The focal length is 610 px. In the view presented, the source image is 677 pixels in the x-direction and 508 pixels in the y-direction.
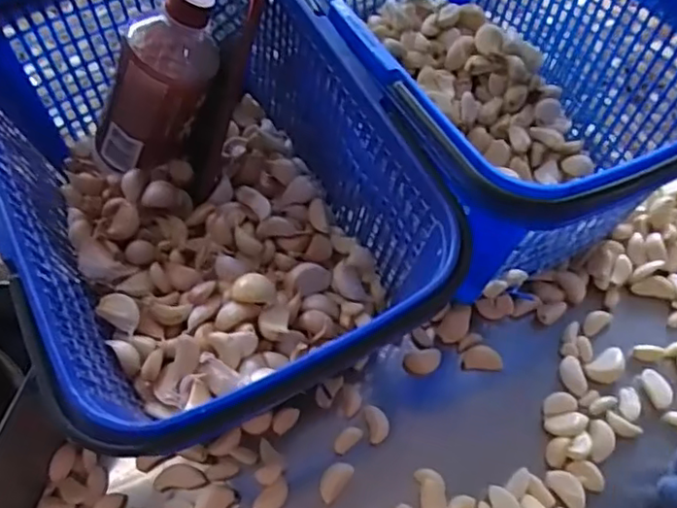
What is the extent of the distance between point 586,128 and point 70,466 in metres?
0.503

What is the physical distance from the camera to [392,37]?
1.877ft

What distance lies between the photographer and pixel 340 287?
0.454 meters

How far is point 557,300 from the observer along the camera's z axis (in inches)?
20.26

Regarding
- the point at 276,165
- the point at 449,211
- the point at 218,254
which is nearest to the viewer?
the point at 449,211

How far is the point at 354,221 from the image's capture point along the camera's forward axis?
0.469 m

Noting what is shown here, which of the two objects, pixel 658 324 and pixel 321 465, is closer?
pixel 321 465

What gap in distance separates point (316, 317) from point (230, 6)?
259mm

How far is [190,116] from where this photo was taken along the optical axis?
0.462 meters

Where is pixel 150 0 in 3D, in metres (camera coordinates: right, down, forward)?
(-0.143, -0.192, 0.468)

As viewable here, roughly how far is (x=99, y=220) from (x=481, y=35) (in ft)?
1.187

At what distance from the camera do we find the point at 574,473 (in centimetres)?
44.3

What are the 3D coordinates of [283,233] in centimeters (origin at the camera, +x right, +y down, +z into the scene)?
(-4.3, -1.6, 47.7)

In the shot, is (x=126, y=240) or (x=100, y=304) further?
(x=126, y=240)

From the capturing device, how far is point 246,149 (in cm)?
51.1

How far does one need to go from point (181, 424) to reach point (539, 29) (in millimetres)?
460

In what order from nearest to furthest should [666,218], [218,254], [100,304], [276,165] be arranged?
1. [100,304]
2. [218,254]
3. [276,165]
4. [666,218]

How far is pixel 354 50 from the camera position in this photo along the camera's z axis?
0.395 meters

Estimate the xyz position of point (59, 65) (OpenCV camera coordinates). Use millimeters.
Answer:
(-213, -143, 467)

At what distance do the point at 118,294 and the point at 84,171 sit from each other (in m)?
0.153

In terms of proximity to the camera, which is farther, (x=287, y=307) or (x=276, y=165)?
(x=276, y=165)

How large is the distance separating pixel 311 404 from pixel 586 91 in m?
0.350

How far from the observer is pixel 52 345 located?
0.303 m
